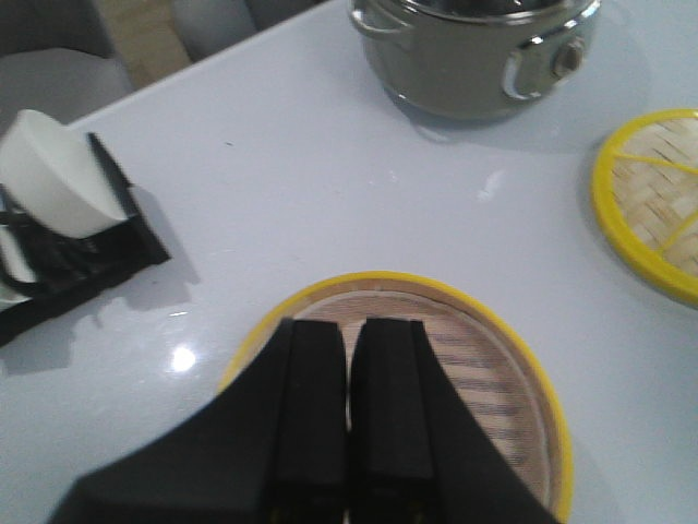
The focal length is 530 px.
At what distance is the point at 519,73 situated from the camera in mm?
520

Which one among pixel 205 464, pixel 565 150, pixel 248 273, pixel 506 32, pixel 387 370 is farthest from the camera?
pixel 565 150

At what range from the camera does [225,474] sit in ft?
0.22

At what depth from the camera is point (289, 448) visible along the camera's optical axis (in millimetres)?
77

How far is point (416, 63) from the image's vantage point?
1.775 feet

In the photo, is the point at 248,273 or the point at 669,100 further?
the point at 669,100

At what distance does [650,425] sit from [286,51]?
0.56m

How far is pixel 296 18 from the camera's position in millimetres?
717

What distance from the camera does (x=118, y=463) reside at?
6.7 centimetres

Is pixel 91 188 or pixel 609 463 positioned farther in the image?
pixel 91 188

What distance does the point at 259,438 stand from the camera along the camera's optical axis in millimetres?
74

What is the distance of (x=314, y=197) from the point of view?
570mm

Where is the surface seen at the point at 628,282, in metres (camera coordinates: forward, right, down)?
(0.499, 0.258, 0.041)

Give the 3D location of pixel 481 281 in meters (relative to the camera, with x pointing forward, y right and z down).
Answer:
(0.508, 0.125, 0.041)

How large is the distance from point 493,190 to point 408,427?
0.51 meters

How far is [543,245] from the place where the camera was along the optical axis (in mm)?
525

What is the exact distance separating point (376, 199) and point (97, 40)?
0.86 meters

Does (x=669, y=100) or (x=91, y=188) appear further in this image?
(x=669, y=100)

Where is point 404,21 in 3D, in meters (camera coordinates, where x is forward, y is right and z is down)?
(0.511, 0.052, -0.206)

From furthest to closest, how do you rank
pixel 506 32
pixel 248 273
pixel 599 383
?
1. pixel 248 273
2. pixel 506 32
3. pixel 599 383

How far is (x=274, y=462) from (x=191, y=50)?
752mm

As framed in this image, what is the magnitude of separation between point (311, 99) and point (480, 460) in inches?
23.79

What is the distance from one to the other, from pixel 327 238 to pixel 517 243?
0.19 metres
